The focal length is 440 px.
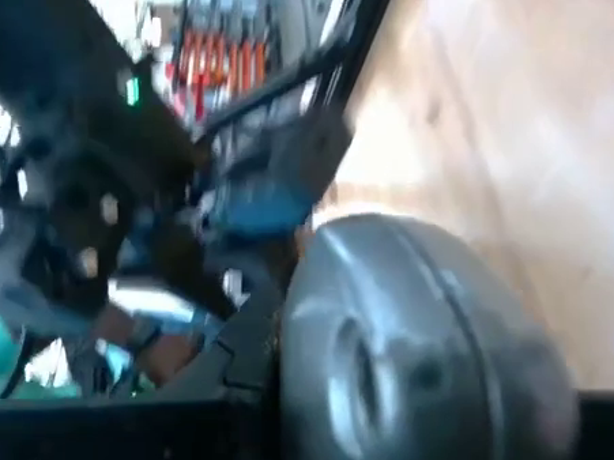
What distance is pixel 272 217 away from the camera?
168 millimetres

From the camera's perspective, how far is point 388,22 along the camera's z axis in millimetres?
414

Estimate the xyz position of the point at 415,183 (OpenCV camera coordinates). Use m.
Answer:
(0.081, -0.035, 0.337)

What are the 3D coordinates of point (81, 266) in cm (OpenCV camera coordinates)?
(-8.3, 1.3, 15.6)

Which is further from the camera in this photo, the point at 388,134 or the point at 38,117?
the point at 388,134

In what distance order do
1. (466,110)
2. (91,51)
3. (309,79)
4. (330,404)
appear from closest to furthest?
(330,404)
(91,51)
(466,110)
(309,79)

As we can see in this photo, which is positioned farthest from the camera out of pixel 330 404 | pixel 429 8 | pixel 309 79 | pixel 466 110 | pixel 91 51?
pixel 309 79

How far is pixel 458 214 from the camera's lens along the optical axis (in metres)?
0.28

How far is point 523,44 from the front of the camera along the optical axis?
0.23 metres

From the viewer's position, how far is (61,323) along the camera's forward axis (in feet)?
0.53

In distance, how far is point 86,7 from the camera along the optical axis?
6.20 inches

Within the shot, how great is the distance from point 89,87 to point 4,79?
0.03 meters

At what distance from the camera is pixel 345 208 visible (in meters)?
0.50

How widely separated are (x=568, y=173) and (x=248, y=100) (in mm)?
335

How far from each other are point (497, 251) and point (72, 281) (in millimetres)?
204

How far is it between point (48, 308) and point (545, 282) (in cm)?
20.9

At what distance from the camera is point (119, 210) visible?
0.17m

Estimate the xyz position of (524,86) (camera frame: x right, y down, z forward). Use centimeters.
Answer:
(11.0, -7.3, 22.8)

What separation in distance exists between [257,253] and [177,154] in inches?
2.20

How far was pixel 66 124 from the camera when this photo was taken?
0.522 ft

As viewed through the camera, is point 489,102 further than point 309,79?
No

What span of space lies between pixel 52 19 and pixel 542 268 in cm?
22.6
